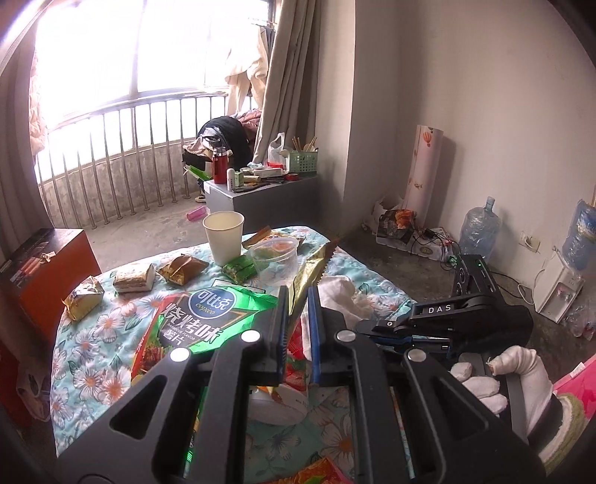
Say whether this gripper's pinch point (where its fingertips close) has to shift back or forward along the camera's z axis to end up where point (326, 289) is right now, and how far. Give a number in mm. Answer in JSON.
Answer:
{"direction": "forward", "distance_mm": 150}

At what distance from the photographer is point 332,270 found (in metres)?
0.404

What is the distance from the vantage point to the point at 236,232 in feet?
1.248

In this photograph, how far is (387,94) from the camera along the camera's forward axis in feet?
4.213

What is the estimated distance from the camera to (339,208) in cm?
144.9

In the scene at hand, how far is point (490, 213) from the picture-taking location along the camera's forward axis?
1.057m

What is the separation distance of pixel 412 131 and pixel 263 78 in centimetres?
129.4

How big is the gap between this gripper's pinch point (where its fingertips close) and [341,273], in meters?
0.279

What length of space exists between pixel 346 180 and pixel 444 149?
0.800 meters

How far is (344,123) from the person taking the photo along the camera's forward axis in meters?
1.206

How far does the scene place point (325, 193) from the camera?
1491mm

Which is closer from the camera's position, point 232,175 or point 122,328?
point 122,328

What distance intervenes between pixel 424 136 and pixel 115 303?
5.304 ft

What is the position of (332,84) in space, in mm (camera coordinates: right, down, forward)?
(197, -920, 1158)

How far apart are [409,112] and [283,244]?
159.5 centimetres

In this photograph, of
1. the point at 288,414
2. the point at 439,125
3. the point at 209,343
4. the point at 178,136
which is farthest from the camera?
the point at 178,136

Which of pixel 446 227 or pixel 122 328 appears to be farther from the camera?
pixel 446 227

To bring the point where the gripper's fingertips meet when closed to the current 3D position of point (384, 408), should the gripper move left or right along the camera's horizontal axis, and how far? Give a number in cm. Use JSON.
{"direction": "right", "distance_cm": 2.3}

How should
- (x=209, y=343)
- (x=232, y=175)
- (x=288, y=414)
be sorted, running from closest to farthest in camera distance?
(x=288, y=414) < (x=209, y=343) < (x=232, y=175)

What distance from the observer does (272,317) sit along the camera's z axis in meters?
0.095

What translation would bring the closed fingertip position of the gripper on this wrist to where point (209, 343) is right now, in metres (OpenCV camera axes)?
(-0.084, 0.065, 0.053)

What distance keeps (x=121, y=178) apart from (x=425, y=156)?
97.37 inches

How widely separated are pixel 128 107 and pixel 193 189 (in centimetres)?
112.4

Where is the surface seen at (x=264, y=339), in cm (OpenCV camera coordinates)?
(-1.3, 4.0, 8.1)

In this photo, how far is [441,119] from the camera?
4.046 ft

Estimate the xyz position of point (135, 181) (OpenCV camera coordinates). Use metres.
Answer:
(-1.547, -0.513, 1.701)

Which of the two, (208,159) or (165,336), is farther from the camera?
(208,159)
